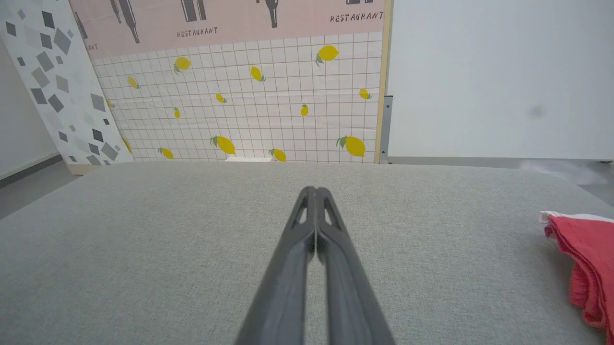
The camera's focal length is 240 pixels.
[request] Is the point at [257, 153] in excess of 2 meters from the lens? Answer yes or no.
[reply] no
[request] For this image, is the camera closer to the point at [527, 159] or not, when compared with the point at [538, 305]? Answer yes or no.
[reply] no
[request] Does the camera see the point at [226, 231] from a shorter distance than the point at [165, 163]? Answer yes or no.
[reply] yes
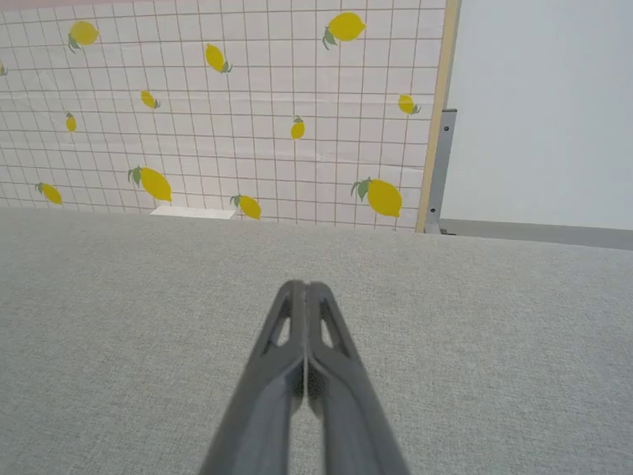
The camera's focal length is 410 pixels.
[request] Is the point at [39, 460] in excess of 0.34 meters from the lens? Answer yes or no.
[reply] no
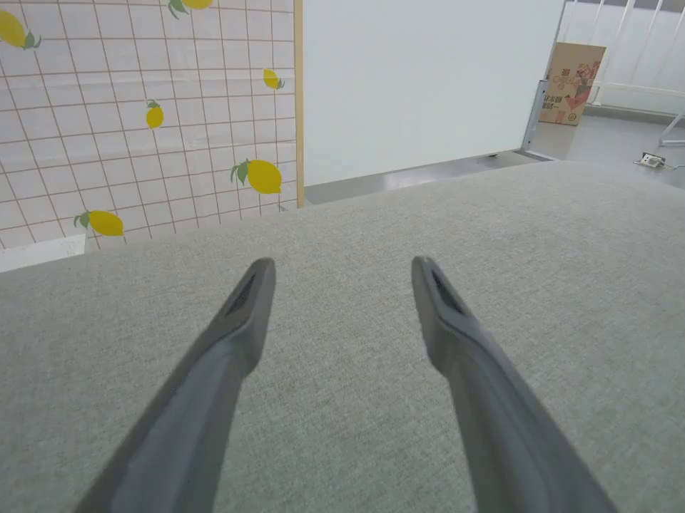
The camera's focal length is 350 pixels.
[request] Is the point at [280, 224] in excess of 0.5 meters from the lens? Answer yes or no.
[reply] no
